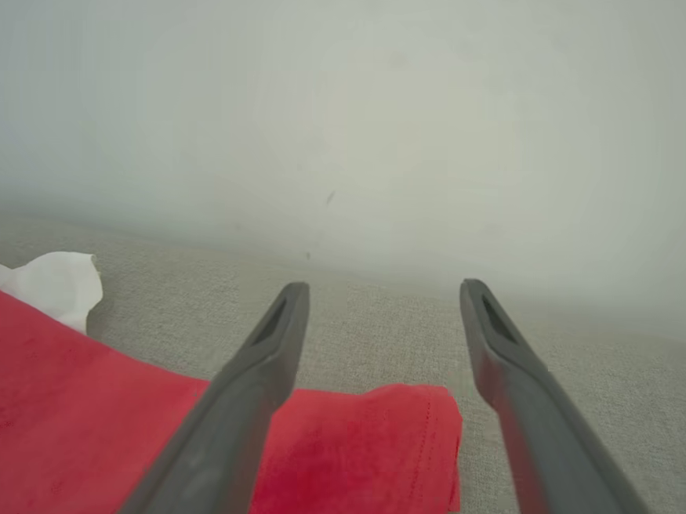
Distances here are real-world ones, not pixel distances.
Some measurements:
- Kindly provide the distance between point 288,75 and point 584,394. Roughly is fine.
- 36 cm
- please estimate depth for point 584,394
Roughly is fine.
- 22 cm
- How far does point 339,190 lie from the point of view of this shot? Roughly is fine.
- 43 cm
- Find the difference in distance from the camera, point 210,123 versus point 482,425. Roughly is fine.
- 22 cm
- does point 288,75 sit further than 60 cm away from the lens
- No
